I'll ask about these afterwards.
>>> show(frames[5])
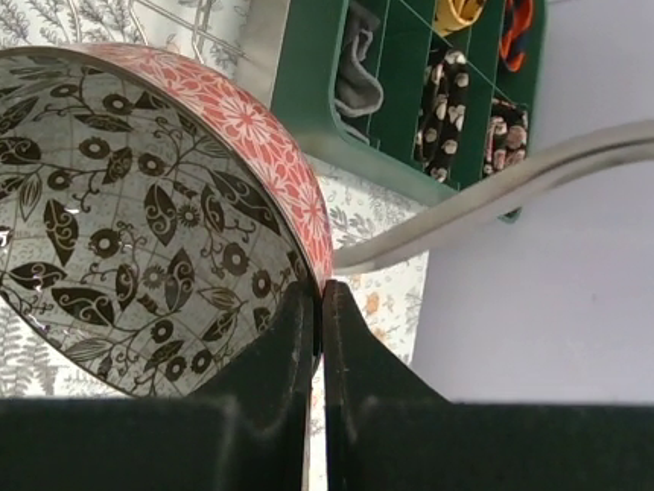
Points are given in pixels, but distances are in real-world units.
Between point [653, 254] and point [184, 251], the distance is 46 cm.
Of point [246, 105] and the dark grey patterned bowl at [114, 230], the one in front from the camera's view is point [246, 105].
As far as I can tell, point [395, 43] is 45 cm from the camera.
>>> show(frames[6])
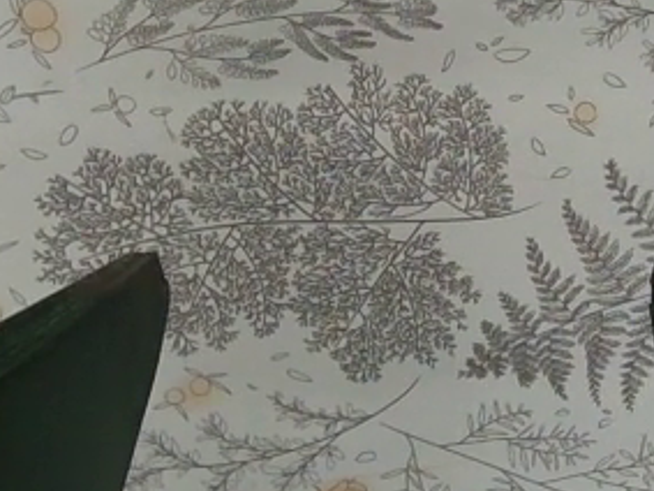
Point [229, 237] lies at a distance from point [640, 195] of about 14 cm.
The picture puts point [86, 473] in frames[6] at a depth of 12 cm.
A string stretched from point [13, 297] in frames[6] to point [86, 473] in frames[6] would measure 20 cm.
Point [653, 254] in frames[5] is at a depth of 52 cm.
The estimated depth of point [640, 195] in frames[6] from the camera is 30 cm.
